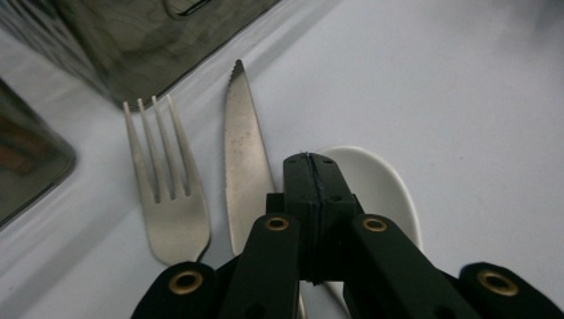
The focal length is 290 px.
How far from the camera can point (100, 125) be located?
133 mm

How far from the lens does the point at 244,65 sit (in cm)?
15.8

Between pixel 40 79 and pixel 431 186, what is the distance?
19.6cm

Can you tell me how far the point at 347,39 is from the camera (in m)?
0.18

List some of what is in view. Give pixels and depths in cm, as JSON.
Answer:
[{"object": "metal fork", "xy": [165, 200], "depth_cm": 11.4}, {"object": "white ceramic spoon", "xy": [389, 193], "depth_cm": 11.6}, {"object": "serrated knife", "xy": [242, 153], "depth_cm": 12.7}]

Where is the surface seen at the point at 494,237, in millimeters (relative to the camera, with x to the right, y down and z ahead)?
(91, 33, 123)

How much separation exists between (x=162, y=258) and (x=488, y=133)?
6.55 inches

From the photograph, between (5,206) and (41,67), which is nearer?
(5,206)

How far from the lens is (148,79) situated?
5.12 inches

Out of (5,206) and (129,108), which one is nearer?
(5,206)

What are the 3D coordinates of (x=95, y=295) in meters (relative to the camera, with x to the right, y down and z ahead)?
(-0.065, 0.048, 0.100)

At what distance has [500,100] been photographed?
163 mm

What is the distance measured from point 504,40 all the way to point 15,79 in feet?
0.94

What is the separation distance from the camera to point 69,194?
116 millimetres

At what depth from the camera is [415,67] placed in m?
0.17

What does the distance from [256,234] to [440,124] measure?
0.13 metres

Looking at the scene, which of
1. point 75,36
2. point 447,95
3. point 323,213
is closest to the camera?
point 323,213

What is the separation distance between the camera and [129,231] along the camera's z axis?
11.1cm
